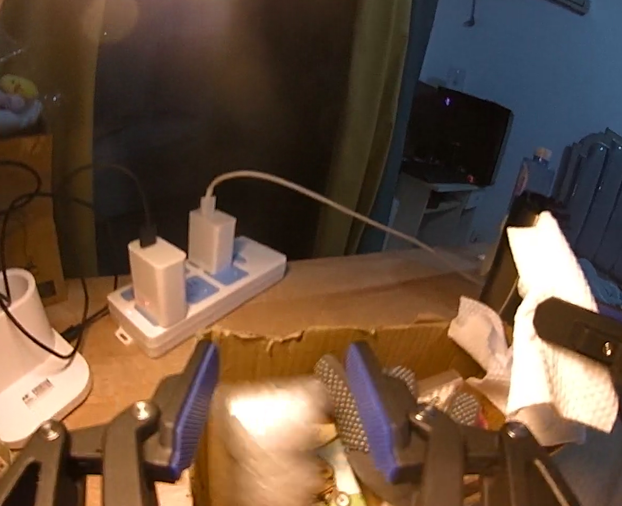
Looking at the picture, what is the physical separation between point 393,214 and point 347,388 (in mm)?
1093

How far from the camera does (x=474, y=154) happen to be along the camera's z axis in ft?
5.022

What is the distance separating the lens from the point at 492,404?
0.194 metres

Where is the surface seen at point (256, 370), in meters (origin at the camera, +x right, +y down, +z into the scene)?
(-0.035, 0.078, 0.202)

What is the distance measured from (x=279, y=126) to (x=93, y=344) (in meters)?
0.641

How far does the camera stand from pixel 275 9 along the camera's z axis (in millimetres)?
576

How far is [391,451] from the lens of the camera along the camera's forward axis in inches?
2.63

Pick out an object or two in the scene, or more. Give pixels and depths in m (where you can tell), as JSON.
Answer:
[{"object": "white power strip", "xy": [229, 292], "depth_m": 0.291}, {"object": "bubble-wrap wad", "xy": [274, 448]}]

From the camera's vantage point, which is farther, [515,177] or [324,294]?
[515,177]

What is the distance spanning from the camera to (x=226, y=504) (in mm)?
141

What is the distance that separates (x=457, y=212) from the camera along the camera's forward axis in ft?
4.976

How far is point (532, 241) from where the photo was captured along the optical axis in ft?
0.427

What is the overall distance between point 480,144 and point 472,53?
66.3 centimetres

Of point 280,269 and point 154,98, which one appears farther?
point 154,98

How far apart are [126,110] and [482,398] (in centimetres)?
60.6

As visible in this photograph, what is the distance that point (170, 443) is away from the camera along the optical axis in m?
0.063

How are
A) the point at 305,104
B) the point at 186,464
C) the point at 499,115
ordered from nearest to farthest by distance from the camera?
the point at 186,464, the point at 305,104, the point at 499,115

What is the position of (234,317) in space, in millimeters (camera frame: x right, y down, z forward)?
(-73, 62, 300)
